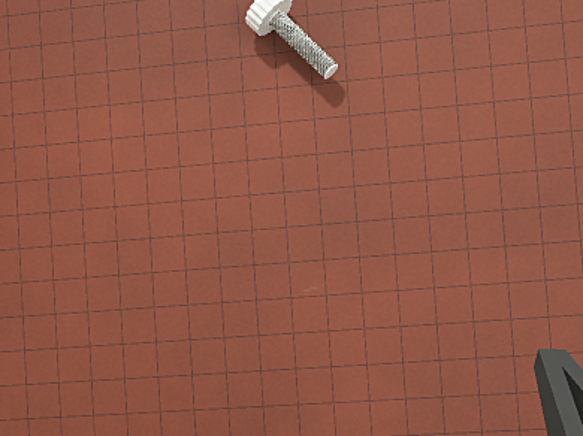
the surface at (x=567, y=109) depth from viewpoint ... 21.5 centimetres.
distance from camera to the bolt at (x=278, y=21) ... 22.0 centimetres.
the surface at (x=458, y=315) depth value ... 21.4 centimetres.
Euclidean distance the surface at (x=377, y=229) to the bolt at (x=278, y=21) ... 5.7 centimetres.
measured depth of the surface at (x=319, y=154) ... 22.3 centimetres.
